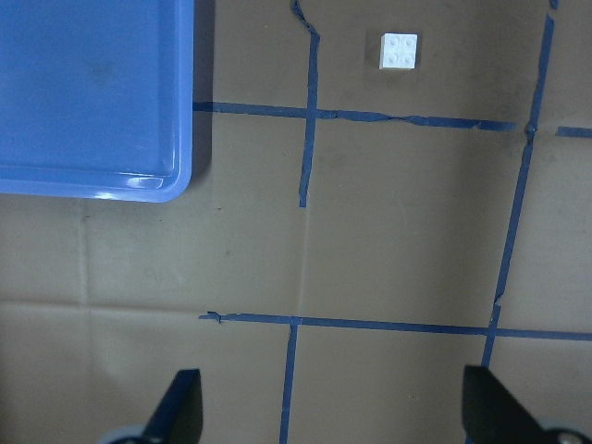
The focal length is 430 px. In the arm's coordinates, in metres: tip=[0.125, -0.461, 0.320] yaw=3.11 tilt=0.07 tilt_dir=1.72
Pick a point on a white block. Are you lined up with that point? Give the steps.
White block: pixel (398, 46)
Where the gripper would land: (305, 222)
Offset right in the image ≈ 0.092 m
Offset up in the image ≈ 0.178 m
Image right, in the arm's axes = (cos(yaw), sin(yaw)) = (cos(3.11), sin(3.11)) = (-1.000, 0.032)
Image up, in the arm's axes = (-sin(yaw), cos(yaw)) = (-0.032, -1.000)
Move = offset right × image right + offset up × image up = 0.092 × (-1.000, 0.032) + 0.178 × (-0.032, -1.000) = (-0.098, -0.175) m
Target = tip + move = (0.125, -0.461) + (-0.098, -0.175) = (0.027, -0.636) m
Length of the move = √((-0.098)² + (-0.175)²) = 0.201 m
Lined up (within 0.02 m)? 0.201 ≥ 0.02, so no
